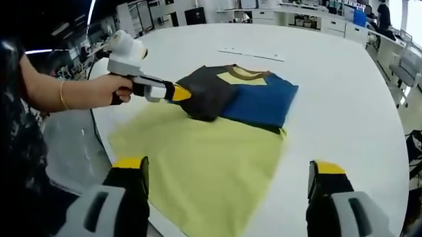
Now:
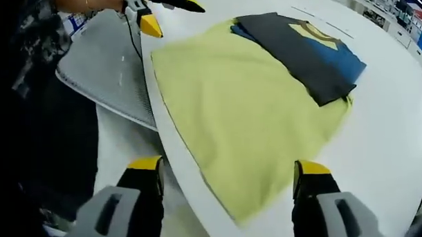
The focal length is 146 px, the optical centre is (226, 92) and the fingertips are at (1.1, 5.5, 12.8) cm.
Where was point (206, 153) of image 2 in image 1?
[179, 216]
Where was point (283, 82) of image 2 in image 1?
[223, 133]
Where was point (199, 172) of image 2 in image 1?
[180, 231]
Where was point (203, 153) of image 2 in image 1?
[177, 217]
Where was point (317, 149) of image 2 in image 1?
[265, 187]
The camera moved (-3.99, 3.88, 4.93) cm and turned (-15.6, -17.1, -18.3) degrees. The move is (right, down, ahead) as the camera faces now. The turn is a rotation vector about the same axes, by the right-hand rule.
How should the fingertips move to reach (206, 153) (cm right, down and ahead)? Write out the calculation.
Same point in image 1: (179, 216)
Lens distortion: too large to triangulate
Estimated depth: about 15.9 cm
Right of the camera: about -2.3 cm
Down from the camera: about 7.2 cm
Offset = (right, down, depth) - fingertips = (-2.3, 7.2, 15.9) - (1.1, 5.5, 12.8) = (-3.4, 1.7, 3.1) cm
Would closing now pinch that exact spot? no
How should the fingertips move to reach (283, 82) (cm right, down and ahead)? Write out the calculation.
Same point in image 1: (223, 133)
Lens distortion: too large to triangulate
Estimated depth: about 21.9 cm
Right of the camera: about 9.0 cm
Down from the camera: about -1.5 cm
Offset = (right, down, depth) - fingertips = (9.0, -1.5, 21.9) - (1.1, 5.5, 12.8) = (7.9, -7.0, 9.1) cm
Would closing now pinch that exact spot? no
